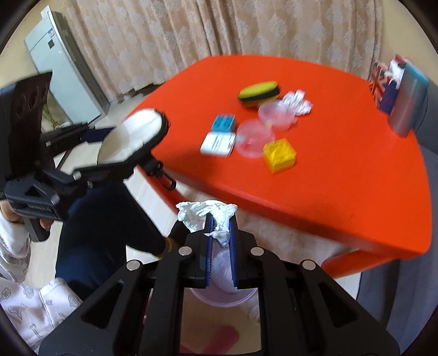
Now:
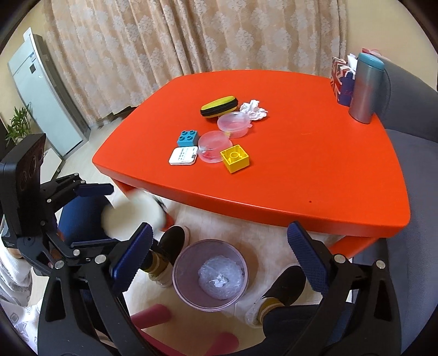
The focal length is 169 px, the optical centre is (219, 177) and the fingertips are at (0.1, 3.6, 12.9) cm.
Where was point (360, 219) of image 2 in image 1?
[387, 241]
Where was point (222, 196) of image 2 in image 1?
[263, 198]
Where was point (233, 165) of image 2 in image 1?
[276, 163]
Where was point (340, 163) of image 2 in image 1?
[379, 176]
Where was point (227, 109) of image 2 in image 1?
[267, 97]
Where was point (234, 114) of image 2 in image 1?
[276, 104]
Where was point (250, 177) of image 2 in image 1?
[293, 179]
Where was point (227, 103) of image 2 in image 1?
[270, 91]
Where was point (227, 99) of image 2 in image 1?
[268, 87]
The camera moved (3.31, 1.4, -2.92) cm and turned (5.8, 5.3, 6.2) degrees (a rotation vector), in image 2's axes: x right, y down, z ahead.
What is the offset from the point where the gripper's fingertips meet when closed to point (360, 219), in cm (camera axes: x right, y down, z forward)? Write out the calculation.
Same point in image 1: (387, 241)
Lens distortion: too large to triangulate
Depth ≈ 16.0 cm
Right of the camera ≈ 18.8 cm
Down from the camera ≈ 5.6 cm
Offset = (right, down, depth) − fingertips = (18.8, 5.6, 16.0) − (0.1, 3.6, 12.9) = (18.7, 2.0, 3.1) cm
Between the fingers? no
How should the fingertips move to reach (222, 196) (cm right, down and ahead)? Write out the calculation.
Same point in image 1: (263, 198)
Lens distortion: small
With the camera's turn undone = (263, 198) rotated by (-5.8, -5.3, -6.2) degrees = (250, 211)
Disparity in x = 250 − 222 = 28 px
Pixels from centre = 250 − 219 = 31 px
Depth = (focal length × move right − pixels from centre × move ahead) / disparity = (169 × 3.31 − 31 × (-2.92)) / 28 = (559.39 − (-90.52)) / 28 = 649.91 / 28 = 23.2 cm
Right of the camera = (x − centre x) × depth / focal length = (222 − 219) × 23.2 / 169 = 0.4 cm
Down from the camera = (y − centre y) × depth / focal length = (196 − 177) × 23.2 / 169 = 2.6 cm
Offset = (right, down, depth) − fingertips = (0.4, 2.6, 23.2) − (0.1, 3.6, 12.9) = (0.3, -1.0, 10.3) cm
Between the fingers? no
